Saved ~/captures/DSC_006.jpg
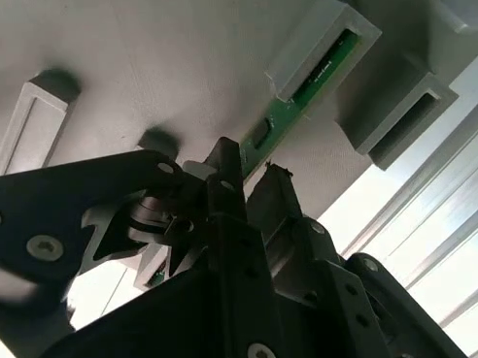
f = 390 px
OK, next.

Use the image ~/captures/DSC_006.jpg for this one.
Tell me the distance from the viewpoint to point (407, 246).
20 cm
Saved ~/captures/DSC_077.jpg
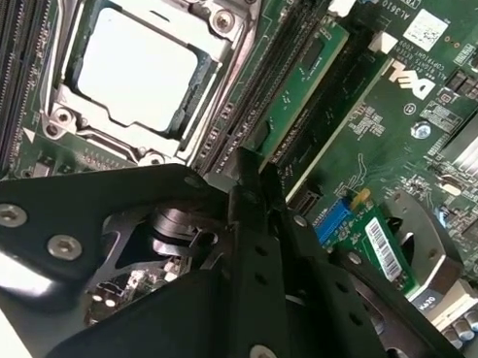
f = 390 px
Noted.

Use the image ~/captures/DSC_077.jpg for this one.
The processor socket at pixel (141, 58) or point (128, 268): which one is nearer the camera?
point (128, 268)
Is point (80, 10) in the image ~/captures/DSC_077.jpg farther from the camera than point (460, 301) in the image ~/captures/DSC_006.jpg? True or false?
false
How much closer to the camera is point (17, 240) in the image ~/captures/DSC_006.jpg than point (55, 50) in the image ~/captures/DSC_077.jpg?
9 cm
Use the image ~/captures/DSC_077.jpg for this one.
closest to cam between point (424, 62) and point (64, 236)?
point (64, 236)
